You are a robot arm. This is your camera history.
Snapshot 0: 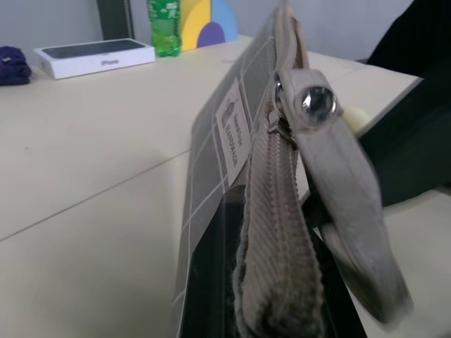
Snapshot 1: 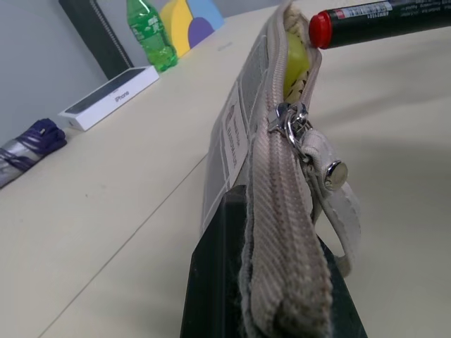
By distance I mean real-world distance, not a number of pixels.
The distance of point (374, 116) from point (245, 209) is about 0.199 m.
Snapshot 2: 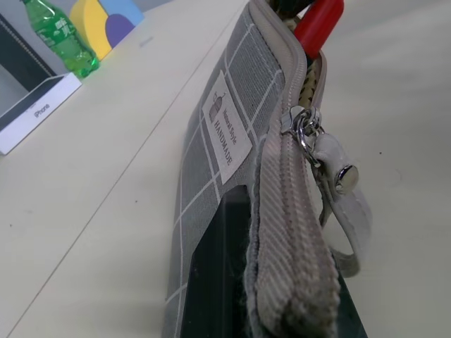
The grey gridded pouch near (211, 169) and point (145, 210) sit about 0.086 m from each other.
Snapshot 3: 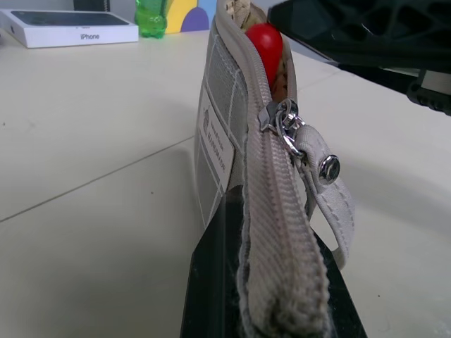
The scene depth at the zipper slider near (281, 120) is 0.072 m.
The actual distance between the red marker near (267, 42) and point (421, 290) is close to 0.188 m.
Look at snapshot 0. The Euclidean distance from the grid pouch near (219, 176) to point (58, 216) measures 0.137 m.
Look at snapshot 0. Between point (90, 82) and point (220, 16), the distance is 0.367 m.
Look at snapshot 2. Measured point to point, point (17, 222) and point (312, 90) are 0.303 m apart.
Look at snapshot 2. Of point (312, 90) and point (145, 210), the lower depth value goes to point (312, 90).
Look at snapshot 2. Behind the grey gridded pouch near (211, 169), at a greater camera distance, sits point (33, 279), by 0.064 m.
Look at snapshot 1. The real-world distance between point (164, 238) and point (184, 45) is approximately 0.535 m.
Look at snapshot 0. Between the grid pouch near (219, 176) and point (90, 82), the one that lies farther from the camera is point (90, 82).
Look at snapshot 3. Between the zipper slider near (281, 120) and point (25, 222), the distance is 0.175 m.
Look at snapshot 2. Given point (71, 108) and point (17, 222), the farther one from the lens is point (71, 108).
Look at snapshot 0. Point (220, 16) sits 0.649 m from the camera.
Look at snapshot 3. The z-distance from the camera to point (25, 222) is 0.169 m.
